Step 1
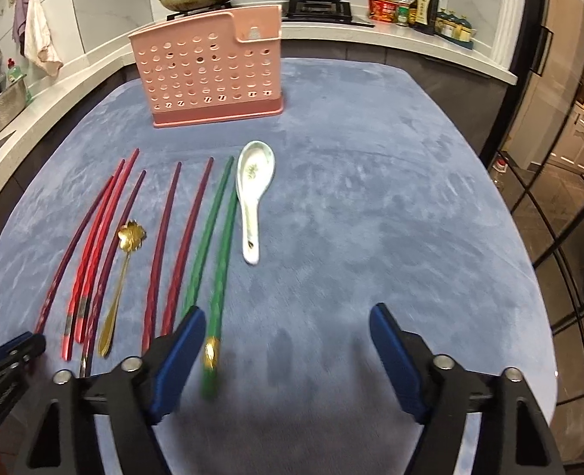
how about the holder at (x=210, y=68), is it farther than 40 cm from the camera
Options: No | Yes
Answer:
No
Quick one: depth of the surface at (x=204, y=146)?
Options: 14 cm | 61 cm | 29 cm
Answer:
29 cm
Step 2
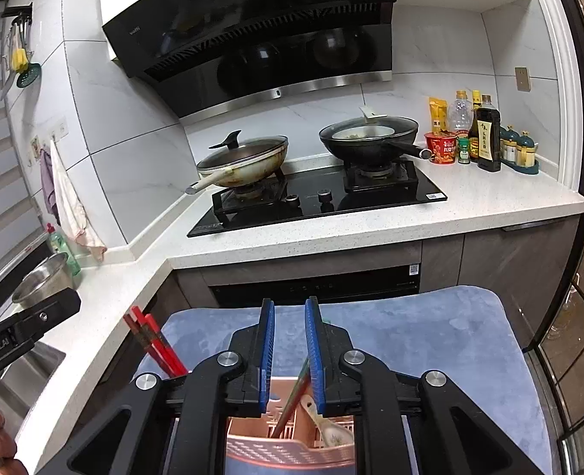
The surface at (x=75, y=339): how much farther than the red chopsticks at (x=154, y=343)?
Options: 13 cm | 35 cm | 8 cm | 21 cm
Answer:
21 cm
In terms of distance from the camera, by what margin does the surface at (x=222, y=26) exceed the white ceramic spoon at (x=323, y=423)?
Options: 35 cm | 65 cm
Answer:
35 cm
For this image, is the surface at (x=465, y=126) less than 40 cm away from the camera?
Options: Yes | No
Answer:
No
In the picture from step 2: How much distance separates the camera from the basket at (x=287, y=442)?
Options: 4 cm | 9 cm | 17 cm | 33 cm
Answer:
17 cm
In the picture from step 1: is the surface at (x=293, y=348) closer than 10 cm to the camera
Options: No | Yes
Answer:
No
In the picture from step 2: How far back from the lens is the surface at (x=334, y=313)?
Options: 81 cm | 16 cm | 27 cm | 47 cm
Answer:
47 cm
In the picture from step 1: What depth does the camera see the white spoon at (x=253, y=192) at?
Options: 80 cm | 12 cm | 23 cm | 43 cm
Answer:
23 cm
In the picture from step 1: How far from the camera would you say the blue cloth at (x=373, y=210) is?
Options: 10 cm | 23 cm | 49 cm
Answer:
23 cm
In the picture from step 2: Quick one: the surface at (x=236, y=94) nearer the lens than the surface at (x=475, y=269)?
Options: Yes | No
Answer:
No
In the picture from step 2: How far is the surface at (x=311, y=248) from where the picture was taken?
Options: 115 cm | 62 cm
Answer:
62 cm
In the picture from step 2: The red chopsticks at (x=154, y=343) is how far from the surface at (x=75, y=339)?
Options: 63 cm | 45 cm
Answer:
45 cm
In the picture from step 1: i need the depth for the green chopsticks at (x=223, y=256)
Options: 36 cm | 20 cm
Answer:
20 cm
